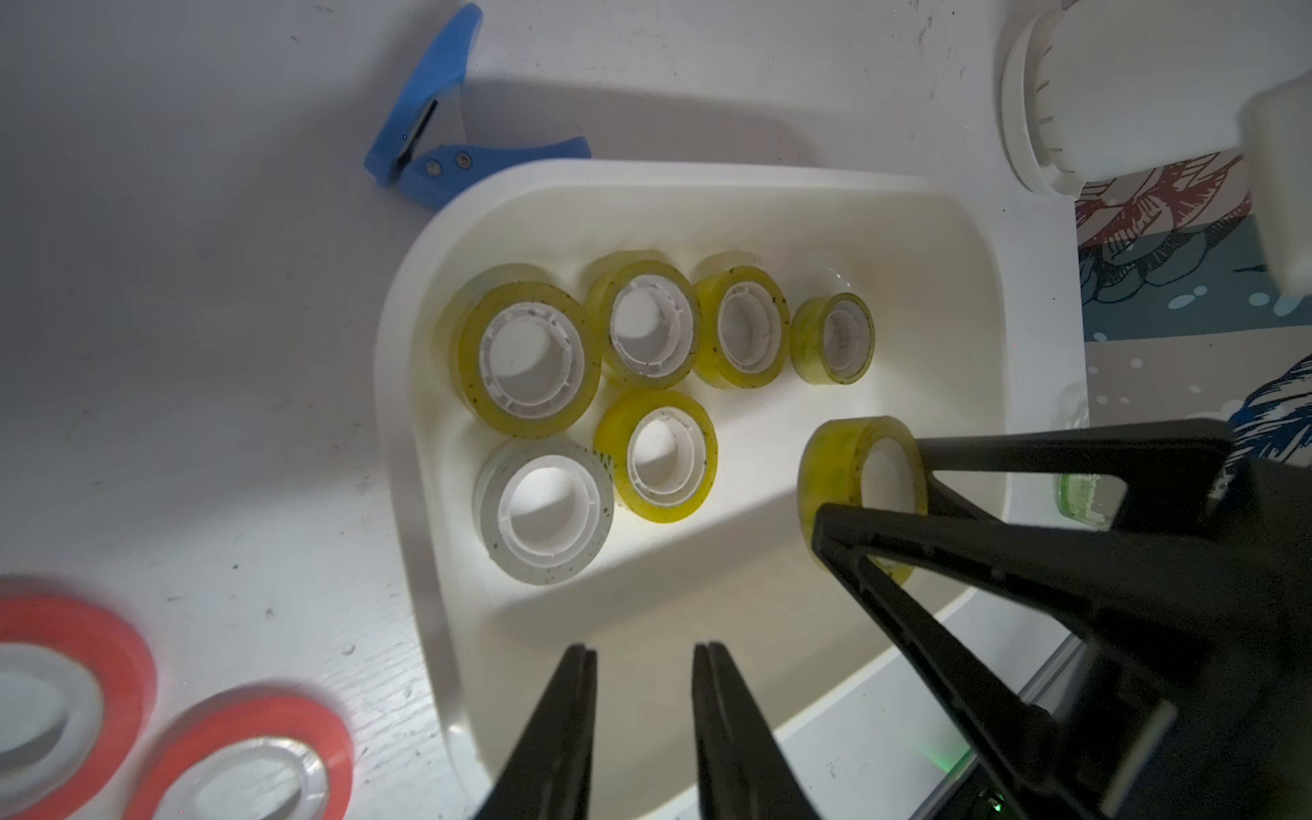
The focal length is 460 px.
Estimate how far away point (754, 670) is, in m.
0.170
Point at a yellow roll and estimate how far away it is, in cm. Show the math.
Pixel: (663, 488)
Opposite edges: (631, 392), (691, 513)
Size in pixels = √((691 - 631)² + (513 - 392)²) = 135 px
Real size ≈ 4.9 cm
Depth = focal length × real size / size in pixels = 460 × 4.9 / 135 = 16.7 cm
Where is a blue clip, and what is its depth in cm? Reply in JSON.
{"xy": [434, 175], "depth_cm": 13.4}
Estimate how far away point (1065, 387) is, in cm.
38.5
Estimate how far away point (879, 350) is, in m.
0.243
